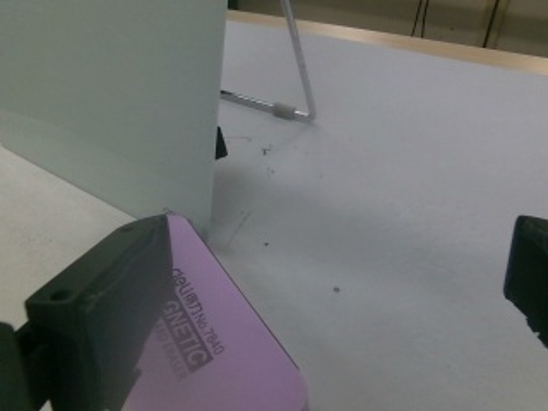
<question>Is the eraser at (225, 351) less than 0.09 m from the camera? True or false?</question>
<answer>False.</answer>
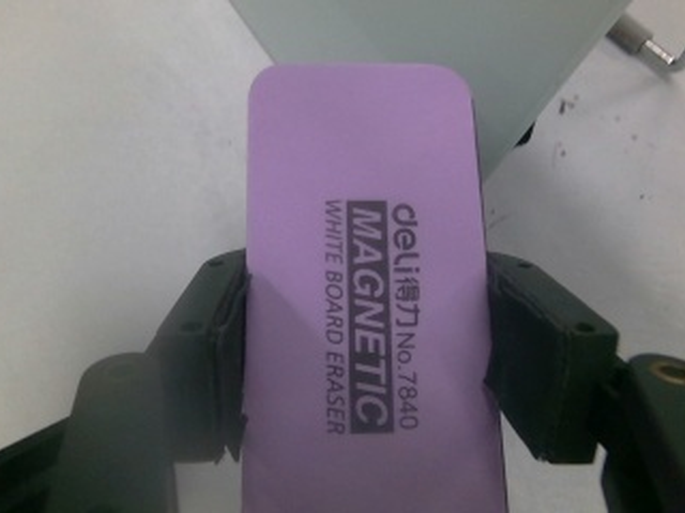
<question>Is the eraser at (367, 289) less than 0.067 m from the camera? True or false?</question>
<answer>False.</answer>
